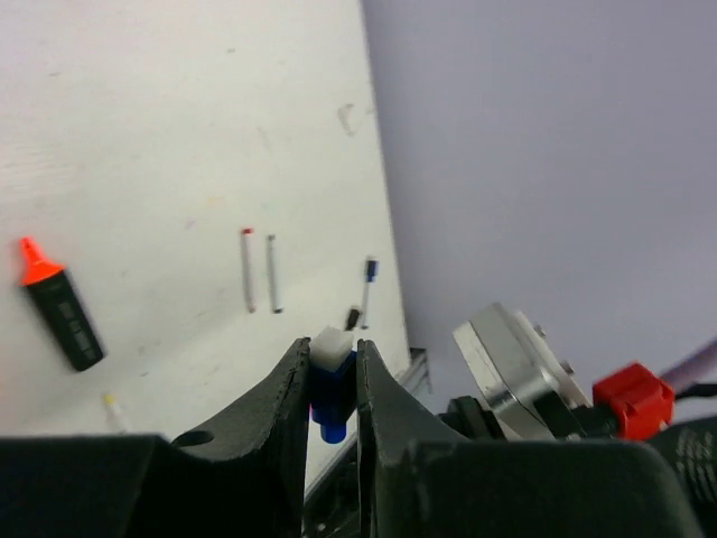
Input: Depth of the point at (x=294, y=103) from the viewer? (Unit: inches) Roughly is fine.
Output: 20 inches.
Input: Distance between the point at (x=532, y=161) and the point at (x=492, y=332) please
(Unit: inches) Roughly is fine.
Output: 21 inches.
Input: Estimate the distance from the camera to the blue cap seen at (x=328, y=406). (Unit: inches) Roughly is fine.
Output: 5 inches.
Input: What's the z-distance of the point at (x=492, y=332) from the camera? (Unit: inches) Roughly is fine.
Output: 6 inches.
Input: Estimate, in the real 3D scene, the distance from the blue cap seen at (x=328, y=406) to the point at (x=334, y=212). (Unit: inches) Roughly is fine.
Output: 19 inches.
